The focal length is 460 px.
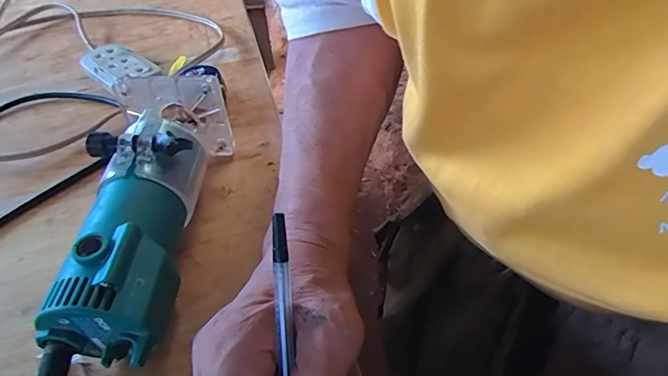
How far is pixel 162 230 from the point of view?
320 mm

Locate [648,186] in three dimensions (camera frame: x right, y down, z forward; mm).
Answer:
(120, -1, 178)

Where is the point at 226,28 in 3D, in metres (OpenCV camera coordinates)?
(-0.148, -0.220, 0.633)

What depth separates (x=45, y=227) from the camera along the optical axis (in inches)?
15.55

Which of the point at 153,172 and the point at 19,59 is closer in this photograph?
the point at 153,172

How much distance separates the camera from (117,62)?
0.55 metres

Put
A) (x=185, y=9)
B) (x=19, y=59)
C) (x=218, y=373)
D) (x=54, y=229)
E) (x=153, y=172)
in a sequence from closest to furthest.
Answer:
1. (x=218, y=373)
2. (x=153, y=172)
3. (x=54, y=229)
4. (x=19, y=59)
5. (x=185, y=9)

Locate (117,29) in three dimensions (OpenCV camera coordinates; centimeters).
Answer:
(-31.7, -23.1, 66.9)

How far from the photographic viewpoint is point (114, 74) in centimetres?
54.3

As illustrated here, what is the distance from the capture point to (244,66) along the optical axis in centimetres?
56.2

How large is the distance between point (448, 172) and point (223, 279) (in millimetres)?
186

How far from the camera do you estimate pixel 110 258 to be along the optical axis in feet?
0.89

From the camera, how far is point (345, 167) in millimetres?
312

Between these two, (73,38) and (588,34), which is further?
(73,38)

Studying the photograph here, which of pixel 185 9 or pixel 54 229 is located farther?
pixel 185 9

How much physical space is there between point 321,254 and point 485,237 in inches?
3.69

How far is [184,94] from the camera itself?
39.3cm

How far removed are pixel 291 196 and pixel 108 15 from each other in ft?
1.91

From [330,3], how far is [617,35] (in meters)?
0.21

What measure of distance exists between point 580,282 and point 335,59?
0.20 meters

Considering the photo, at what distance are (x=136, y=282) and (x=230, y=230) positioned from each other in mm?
109

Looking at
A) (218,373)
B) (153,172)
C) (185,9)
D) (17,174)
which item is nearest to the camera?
(218,373)

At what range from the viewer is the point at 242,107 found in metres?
0.50
